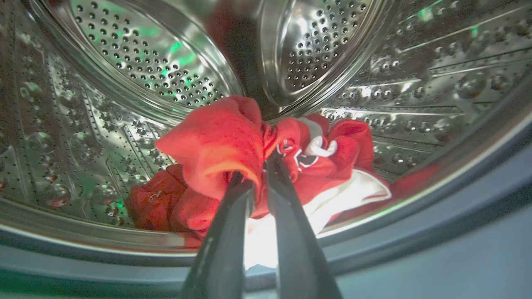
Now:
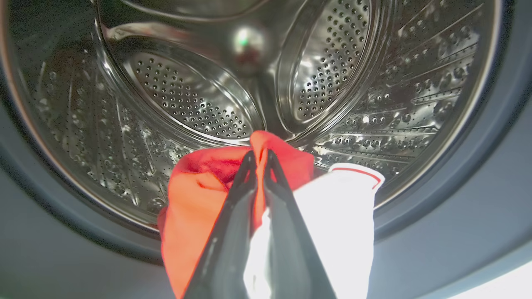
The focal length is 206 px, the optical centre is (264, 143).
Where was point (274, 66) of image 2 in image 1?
[256, 18]
